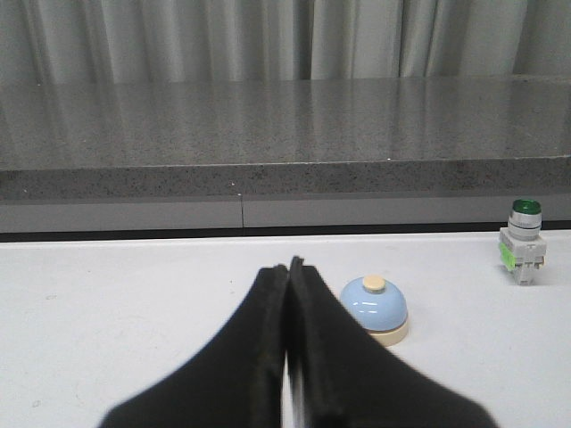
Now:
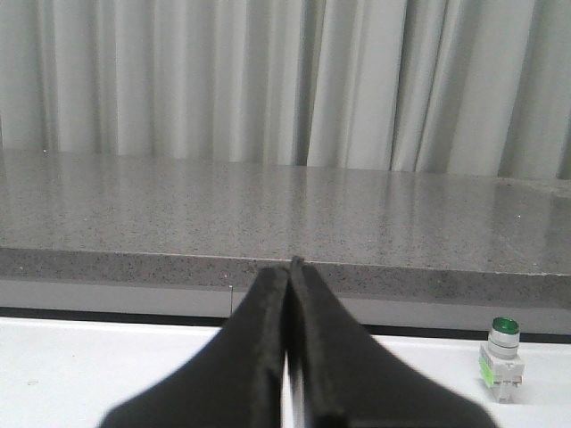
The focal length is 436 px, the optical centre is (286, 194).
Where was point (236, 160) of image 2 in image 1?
[237, 80]
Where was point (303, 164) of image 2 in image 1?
[307, 78]
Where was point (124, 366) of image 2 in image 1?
[140, 276]
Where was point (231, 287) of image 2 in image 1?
[240, 195]
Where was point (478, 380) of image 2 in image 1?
[498, 266]
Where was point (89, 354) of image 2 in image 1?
[104, 267]
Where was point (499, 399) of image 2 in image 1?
[520, 282]
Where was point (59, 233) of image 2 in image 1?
[58, 154]
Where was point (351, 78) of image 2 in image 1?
out of view
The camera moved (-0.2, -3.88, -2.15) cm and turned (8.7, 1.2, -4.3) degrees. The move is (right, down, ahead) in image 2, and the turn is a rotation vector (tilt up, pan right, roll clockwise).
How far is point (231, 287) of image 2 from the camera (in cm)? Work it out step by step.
Same point in image 1: (240, 195)
Lens distortion: small
With the camera's turn undone = (240, 195) rotated by (-8.7, -1.2, 4.3) degrees = (228, 258)
Disparity in y = 258 − 287 = -29 px
Pixels from centre = 258 − 194 = 64 px
Depth = (focal length × move down − pixels from centre × move ahead) ÷ disparity = (436 × (-3.88) − 64 × (-2.15)) ÷ (-29) = (-1691.68 − (-137.6)) ÷ (-29) = -1554.08 ÷ (-29) = 53.6 cm
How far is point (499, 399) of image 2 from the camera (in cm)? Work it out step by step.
Same point in image 1: (520, 282)
Lens distortion: small
With the camera's turn undone = (520, 282) rotated by (-8.7, -1.2, 4.3) degrees = (509, 370)
Disparity in y = 370 − 399 = -29 px
Pixels from centre = 370 − 194 = 176 px
Depth = (focal length × move down − pixels from centre × move ahead) ÷ disparity = (436 × (-3.88) − 176 × (-2.15)) ÷ (-29) = (-1691.68 − (-378.4)) ÷ (-29) = -1313.28 ÷ (-29) = 45.3 cm
